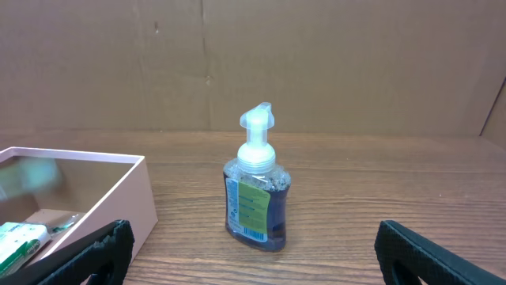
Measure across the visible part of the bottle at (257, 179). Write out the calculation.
True size ≈ 17.0 cm
Endpoints: (257, 106), (257, 248)
Apparent size = 248 - 106 = 142 px
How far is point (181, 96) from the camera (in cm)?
60.2
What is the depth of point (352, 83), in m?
0.578
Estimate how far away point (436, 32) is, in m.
0.525
